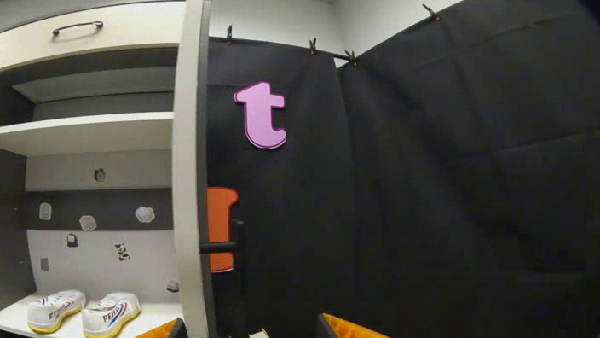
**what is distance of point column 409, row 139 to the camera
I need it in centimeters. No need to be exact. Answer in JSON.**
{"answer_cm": 90}

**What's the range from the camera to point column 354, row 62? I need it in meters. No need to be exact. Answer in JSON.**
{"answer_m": 1.18}

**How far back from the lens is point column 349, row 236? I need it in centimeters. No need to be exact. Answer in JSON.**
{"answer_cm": 98}

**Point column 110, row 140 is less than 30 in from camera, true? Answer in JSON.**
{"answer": true}

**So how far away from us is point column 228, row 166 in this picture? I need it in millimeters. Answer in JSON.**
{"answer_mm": 833}

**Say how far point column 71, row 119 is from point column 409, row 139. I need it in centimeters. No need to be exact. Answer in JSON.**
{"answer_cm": 96}

